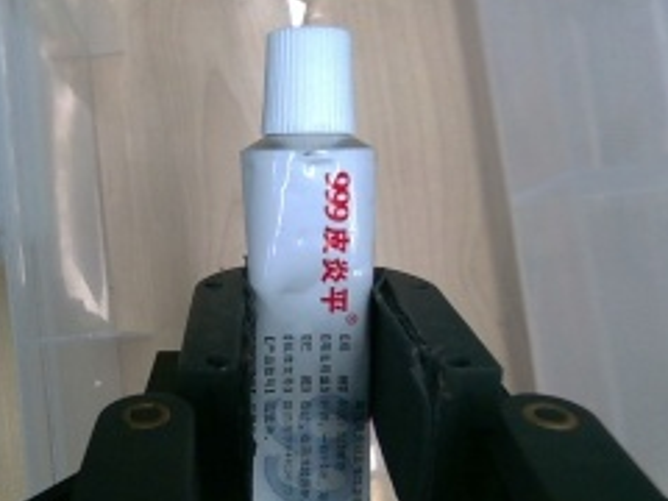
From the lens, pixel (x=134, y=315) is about 23 centimeters away.
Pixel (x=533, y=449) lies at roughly 7 centimeters from the camera.
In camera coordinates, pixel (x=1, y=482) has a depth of 22 centimeters.
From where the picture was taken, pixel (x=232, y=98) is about 25 centimeters away.
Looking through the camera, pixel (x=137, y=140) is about 24 centimeters away.
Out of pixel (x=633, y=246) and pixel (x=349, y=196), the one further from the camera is pixel (x=633, y=246).
